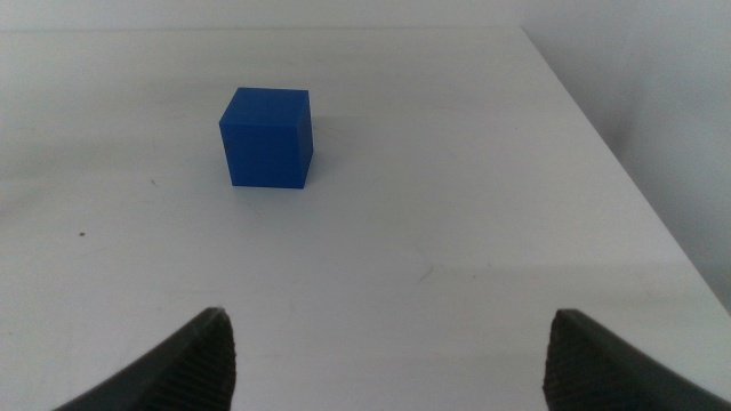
Could you estimate how far the blue cube is from the camera?
A: 34.0 cm
B: 16.8 cm
C: 8.3 cm
A: 34.0 cm

Horizontally speaking, is the blue cube right of the tool tip?
A: Yes
B: No
B: No

